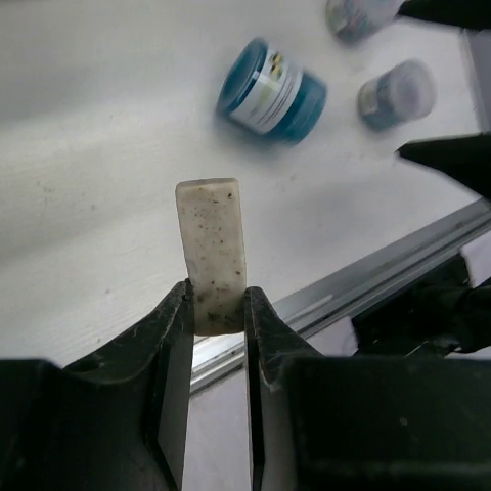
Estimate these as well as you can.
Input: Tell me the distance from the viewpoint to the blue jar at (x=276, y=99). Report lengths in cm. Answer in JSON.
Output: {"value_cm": 31.9}
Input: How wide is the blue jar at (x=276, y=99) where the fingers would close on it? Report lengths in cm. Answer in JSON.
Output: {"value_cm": 8.6}
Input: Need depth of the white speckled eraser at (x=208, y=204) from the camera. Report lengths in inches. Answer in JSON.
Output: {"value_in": 5.2}
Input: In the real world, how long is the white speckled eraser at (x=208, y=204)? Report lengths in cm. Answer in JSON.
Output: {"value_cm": 5.5}
